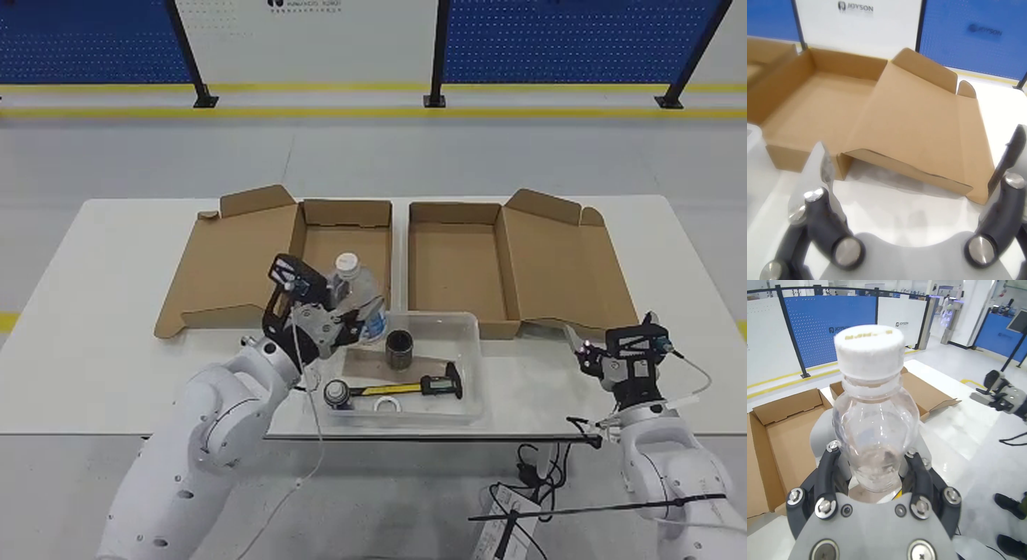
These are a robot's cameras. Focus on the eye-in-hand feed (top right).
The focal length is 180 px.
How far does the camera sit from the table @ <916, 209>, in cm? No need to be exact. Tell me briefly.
Its depth is about 27 centimeters.
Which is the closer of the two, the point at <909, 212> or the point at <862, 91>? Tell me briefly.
Pretty sure it's the point at <909, 212>.
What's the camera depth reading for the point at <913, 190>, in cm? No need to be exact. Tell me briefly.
29 centimeters.
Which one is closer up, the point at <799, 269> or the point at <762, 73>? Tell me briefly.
The point at <799, 269> is closest.
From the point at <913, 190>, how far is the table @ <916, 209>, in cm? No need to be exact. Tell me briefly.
That's roughly 3 centimeters.
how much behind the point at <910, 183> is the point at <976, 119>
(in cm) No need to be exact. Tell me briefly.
About 11 centimeters further away.
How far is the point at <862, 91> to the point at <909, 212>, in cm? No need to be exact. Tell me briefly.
That's roughly 33 centimeters.
